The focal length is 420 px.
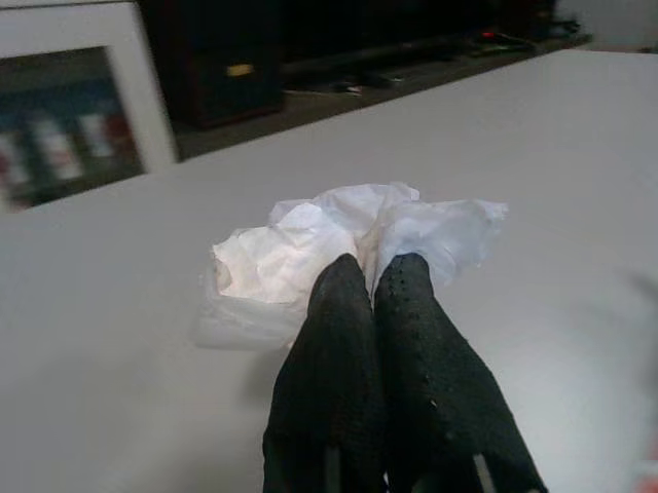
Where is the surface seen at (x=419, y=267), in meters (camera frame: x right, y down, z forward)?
(0.018, 0.005, 0.089)

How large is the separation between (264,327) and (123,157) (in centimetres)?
92.8

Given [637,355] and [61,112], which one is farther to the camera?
[61,112]

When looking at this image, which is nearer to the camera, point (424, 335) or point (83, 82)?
point (424, 335)

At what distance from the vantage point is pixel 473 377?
63 millimetres

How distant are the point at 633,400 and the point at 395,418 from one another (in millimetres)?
165

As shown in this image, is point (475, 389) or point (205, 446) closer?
point (475, 389)

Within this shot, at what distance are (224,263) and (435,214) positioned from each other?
6.2cm

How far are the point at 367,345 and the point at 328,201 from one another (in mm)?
71

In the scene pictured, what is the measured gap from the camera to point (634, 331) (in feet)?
0.688

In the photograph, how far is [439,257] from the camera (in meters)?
0.114

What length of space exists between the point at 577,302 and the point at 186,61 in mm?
938

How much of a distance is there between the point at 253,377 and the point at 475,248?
13.1 centimetres

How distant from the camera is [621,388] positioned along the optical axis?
181 millimetres

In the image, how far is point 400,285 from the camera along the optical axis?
8.0cm

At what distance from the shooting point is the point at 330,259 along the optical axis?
0.121 m

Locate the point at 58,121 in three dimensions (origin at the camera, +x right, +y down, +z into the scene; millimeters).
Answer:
(-527, -235, 835)

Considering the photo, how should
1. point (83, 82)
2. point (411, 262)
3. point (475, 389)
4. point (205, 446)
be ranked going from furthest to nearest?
point (83, 82)
point (205, 446)
point (411, 262)
point (475, 389)

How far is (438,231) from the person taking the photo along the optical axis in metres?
0.113

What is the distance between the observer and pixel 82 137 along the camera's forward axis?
0.877 metres

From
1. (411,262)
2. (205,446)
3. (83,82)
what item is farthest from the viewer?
(83,82)

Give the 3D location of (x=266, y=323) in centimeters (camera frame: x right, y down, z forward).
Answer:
(-1.8, 2.2, 11.8)

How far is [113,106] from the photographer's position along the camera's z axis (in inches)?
34.07
